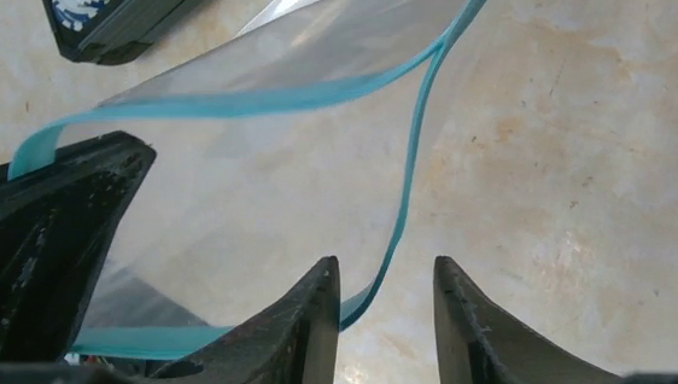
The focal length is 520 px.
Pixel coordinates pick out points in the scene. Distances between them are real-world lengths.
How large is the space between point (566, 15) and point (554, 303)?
0.466 feet

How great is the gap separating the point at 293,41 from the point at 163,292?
0.783 ft

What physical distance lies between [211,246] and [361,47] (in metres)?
0.194

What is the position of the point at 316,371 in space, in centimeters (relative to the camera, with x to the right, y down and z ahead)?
(-0.4, 3.4, 10.0)

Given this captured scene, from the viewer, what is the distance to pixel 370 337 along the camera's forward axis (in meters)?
0.326

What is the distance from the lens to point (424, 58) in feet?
0.905

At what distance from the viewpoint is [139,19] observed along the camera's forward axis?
1.196 ft

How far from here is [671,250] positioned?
0.219 meters

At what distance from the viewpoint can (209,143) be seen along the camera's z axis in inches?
15.42

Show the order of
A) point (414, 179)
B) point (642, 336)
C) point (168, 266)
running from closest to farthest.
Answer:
point (642, 336)
point (414, 179)
point (168, 266)

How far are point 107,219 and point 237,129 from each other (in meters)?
0.194

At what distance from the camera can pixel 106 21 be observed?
358 mm

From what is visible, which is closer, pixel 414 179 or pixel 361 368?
pixel 414 179

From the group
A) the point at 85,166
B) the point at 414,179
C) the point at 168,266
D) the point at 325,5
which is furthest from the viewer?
the point at 168,266

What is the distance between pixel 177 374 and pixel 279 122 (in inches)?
11.23

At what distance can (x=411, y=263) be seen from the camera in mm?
302

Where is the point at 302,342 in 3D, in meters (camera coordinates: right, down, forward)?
(-0.006, 0.025, 0.089)

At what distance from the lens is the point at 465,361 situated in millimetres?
84

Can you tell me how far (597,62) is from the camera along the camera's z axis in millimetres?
230

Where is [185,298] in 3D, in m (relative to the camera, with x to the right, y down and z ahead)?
(-0.121, 0.085, 0.431)

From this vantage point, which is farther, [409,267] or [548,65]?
[409,267]

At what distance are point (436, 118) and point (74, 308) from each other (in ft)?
0.621

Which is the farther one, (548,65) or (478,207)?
(478,207)
